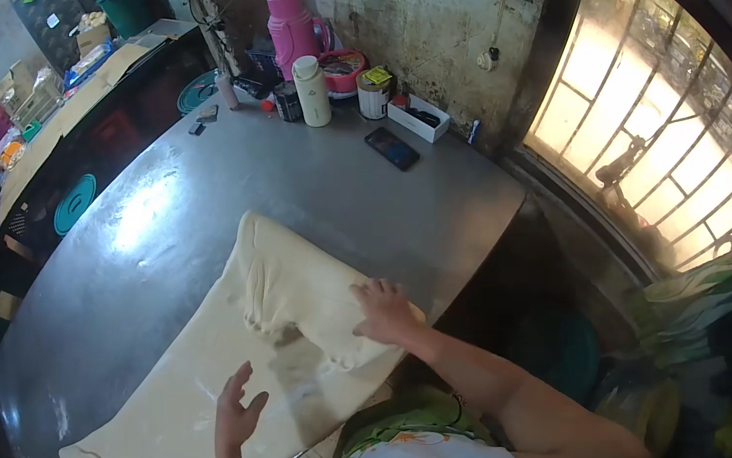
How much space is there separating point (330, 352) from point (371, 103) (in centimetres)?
72.0

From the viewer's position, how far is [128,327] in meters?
0.637

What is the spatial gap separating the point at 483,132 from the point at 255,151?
709 millimetres

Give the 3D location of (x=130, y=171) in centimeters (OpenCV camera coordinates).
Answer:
(-89.1, -23.4, 88.4)

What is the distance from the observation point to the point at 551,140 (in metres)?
1.451

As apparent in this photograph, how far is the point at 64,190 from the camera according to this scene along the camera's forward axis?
125.3 centimetres

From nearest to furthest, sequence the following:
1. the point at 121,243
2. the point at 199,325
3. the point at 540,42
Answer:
the point at 540,42 → the point at 199,325 → the point at 121,243

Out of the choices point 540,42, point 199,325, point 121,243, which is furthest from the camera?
point 121,243

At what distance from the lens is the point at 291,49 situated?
32.87 inches

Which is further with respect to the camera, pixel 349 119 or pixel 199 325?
pixel 349 119

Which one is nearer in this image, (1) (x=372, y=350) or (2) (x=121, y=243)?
(1) (x=372, y=350)

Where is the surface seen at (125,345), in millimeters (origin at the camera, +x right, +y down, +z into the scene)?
(-684, 338, 613)

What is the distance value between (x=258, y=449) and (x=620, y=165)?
1.285m

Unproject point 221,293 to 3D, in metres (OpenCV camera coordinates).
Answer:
(-0.347, 0.156, 0.658)

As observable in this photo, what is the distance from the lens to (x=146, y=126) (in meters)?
1.524

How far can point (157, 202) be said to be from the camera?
32.31 inches

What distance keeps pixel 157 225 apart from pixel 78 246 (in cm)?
42.3

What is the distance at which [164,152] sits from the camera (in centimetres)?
91.7

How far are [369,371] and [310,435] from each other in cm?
19.5

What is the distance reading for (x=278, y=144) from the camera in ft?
3.047

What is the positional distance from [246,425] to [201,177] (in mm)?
767

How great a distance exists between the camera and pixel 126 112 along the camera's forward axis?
1.384 m

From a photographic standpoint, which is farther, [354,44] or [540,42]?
[354,44]
